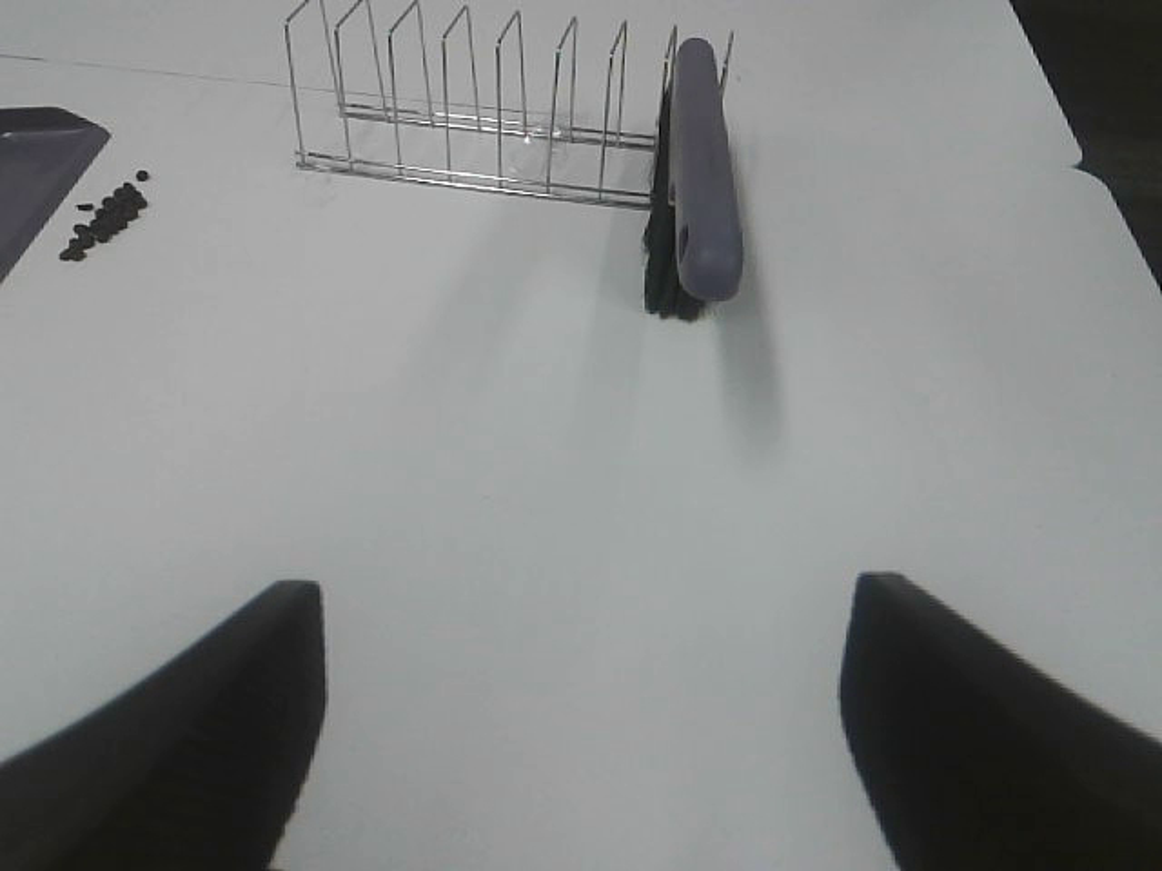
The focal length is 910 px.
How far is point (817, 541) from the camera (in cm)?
44.8
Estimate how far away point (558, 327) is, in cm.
55.5
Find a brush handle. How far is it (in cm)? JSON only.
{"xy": [709, 244], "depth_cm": 39.5}
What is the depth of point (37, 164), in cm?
65.1
